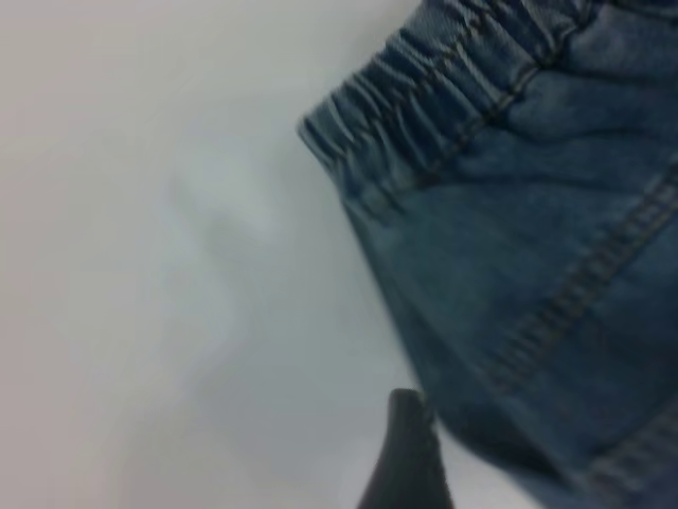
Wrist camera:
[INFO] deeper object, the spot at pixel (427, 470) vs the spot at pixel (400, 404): spot at pixel (400, 404)
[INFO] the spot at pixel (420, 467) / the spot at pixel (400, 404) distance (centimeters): 2.3
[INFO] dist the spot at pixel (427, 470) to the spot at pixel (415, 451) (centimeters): 0.6
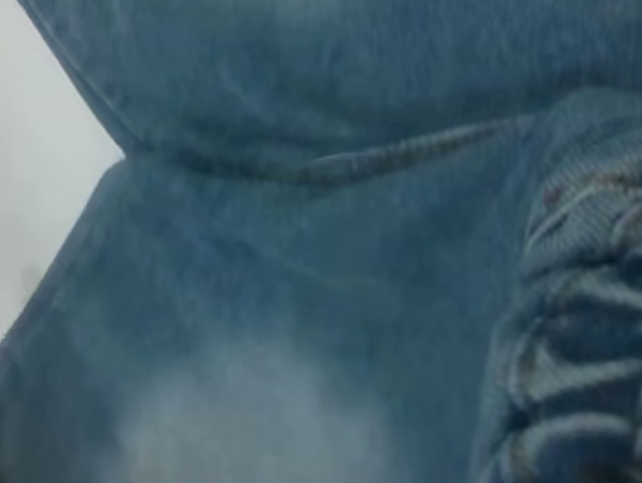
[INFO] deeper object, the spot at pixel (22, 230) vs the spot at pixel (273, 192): spot at pixel (22, 230)
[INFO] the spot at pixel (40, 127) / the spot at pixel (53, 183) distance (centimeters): 2.7
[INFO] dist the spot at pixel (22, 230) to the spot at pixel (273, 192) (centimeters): 16.4
